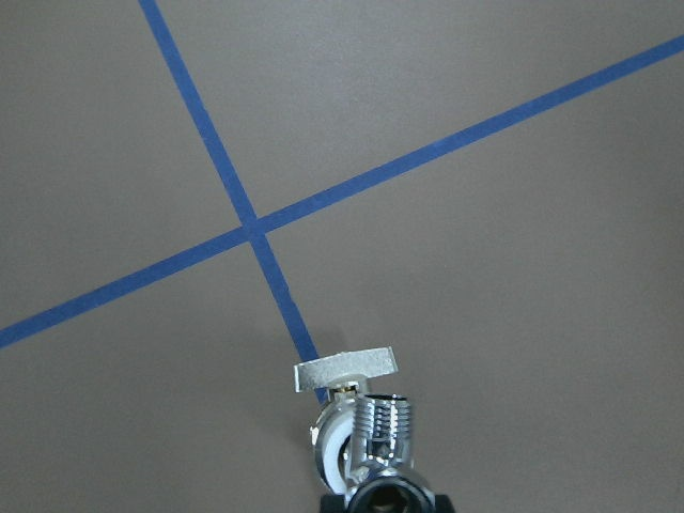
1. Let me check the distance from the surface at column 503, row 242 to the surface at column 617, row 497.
About 6.1 inches
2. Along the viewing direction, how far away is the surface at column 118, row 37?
About 12.4 inches
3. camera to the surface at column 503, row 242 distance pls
About 11.7 inches
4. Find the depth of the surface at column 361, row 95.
About 12.3 inches
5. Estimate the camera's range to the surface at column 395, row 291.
About 11.4 inches
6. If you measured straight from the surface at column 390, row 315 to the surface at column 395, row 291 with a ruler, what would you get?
About 0.6 inches
